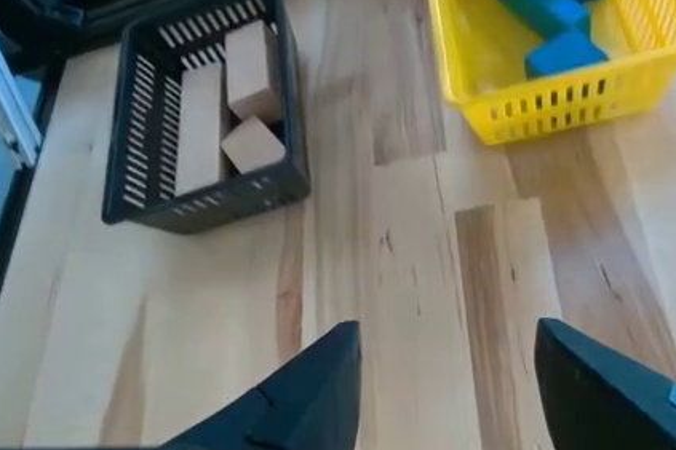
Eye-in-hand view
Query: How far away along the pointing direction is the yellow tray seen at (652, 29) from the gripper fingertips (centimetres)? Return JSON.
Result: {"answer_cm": 18.8}
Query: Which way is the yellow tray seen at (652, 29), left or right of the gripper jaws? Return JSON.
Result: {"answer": "right"}
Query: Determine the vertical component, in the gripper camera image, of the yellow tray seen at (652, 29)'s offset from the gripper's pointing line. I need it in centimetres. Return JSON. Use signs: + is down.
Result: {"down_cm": -7.0}
